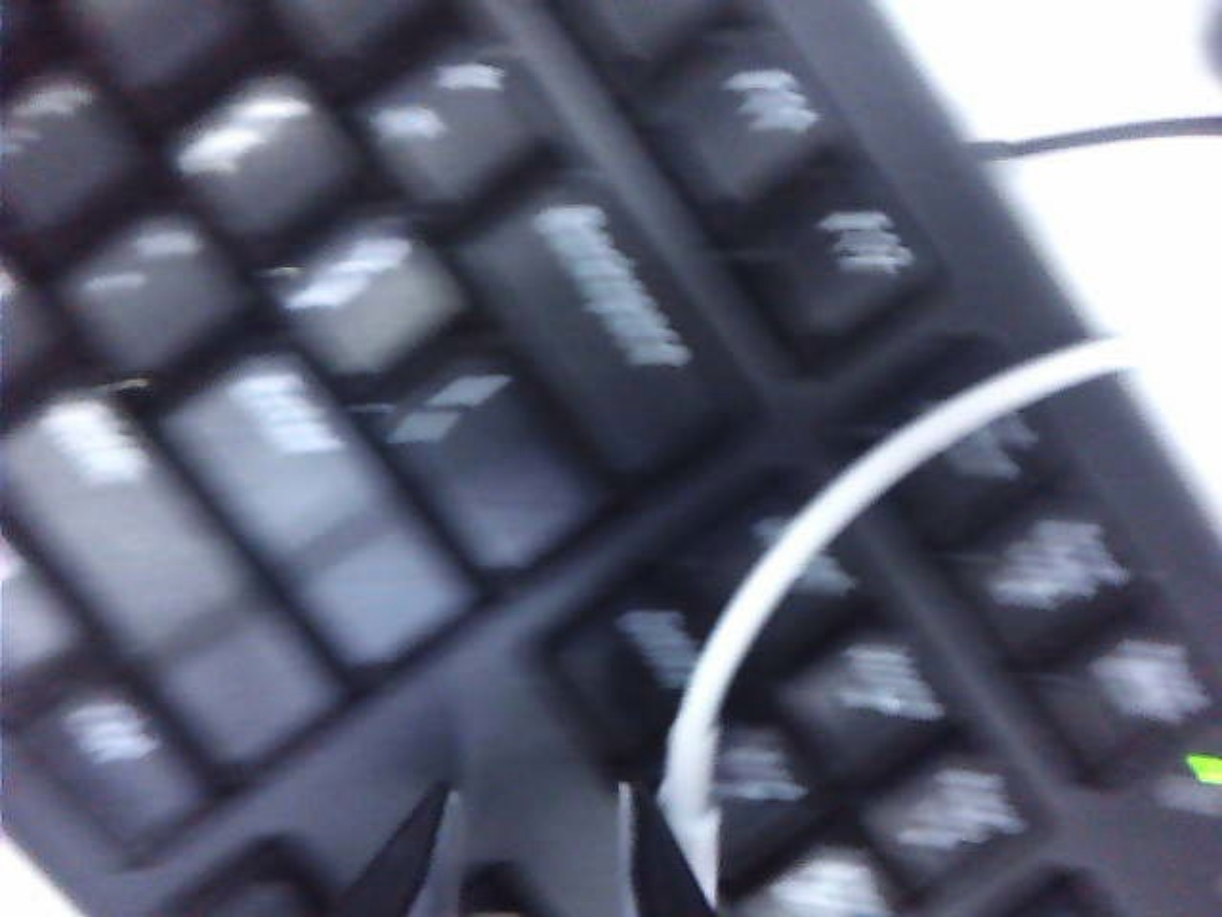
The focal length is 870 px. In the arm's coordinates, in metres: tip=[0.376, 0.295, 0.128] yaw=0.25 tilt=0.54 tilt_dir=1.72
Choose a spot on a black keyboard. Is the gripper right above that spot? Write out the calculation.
Black keyboard: at (443, 333)
Spot straight below the gripper: (545, 757)
Gap right in the image ≈ -0.012 m
Gap up in the image ≈ 0.051 m
Image right, in the arm's axes = (cos(yaw), sin(yaw)) = (cos(0.25), sin(0.25)) = (0.969, 0.247)
Image up, in the arm's axes = (-sin(yaw), cos(yaw)) = (-0.247, 0.969)
Move = gap right * image right + gap up * image up = -0.012 * (0.969, 0.247) + 0.051 * (-0.247, 0.969) = (-0.024, 0.046) m
Goal = tip + move = (0.376, 0.295) + (-0.024, 0.046) = (0.352, 0.341) m
Distance to move = sqrt((-0.024)^2 + 0.046^2) = 0.052 m
Lined up (within 0.02 m)? 0.052 >= 0.02, so no
